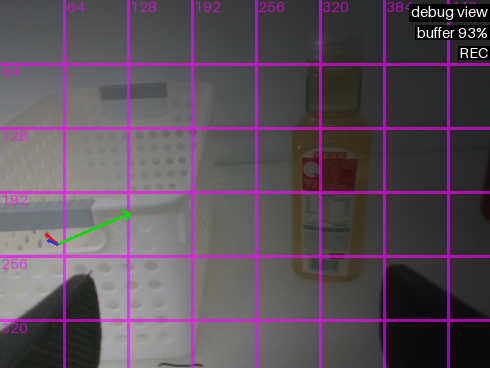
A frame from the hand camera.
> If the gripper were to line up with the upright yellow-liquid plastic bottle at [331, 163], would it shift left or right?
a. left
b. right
b.
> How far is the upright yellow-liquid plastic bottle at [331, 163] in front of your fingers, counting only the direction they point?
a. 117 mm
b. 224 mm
b.
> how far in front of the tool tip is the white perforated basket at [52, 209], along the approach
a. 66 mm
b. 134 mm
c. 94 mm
b.
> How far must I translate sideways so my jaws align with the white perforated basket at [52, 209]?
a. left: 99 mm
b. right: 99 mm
a.
